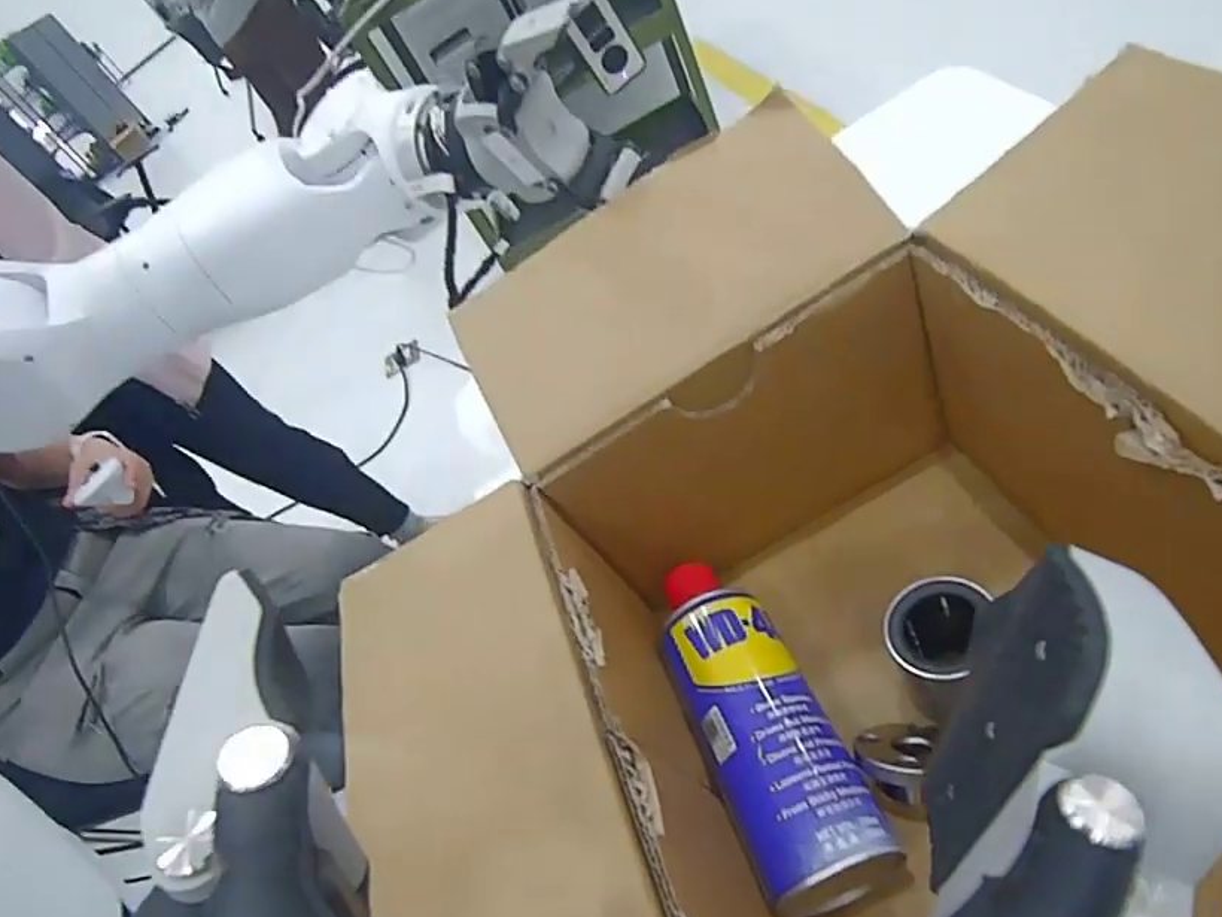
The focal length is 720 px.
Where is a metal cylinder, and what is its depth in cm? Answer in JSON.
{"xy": [933, 618], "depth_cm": 33.5}
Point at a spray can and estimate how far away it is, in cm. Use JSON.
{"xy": [820, 843], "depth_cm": 30.2}
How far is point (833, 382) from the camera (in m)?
0.385
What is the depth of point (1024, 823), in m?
0.072
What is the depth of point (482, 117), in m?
0.393
